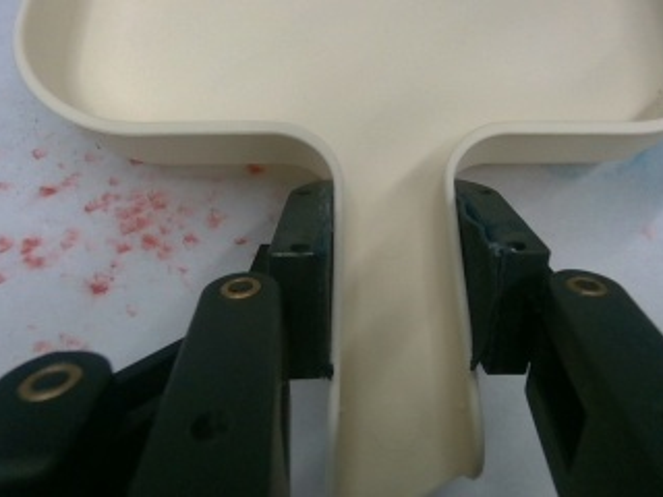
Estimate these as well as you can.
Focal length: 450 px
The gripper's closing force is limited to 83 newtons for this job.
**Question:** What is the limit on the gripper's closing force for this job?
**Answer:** The closing force is limited to 83 newtons.

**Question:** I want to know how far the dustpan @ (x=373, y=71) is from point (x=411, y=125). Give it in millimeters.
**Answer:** ~18 mm

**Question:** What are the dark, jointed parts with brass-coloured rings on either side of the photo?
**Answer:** Gripper fingers

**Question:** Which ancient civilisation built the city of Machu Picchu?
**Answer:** The Inca civilisation

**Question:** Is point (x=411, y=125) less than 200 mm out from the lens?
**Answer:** Yes

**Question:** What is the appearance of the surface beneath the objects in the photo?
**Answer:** White with reddish marks

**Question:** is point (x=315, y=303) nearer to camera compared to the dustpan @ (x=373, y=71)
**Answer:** Yes

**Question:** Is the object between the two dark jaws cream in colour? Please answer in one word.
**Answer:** Yes

